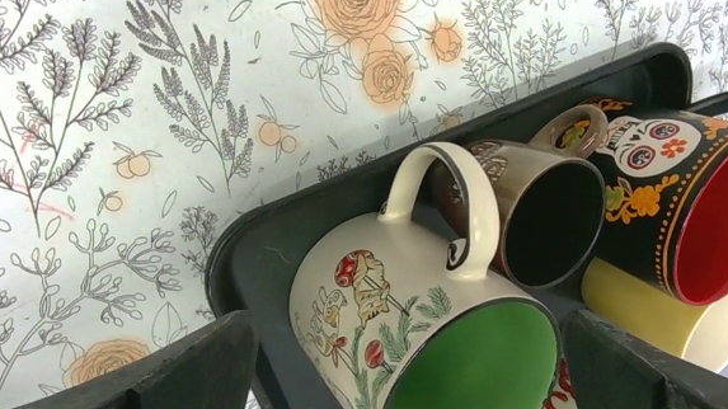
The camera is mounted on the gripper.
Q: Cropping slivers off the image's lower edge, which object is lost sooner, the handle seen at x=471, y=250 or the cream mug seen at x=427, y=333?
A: the cream mug
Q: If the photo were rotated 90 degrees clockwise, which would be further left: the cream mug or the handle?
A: the cream mug
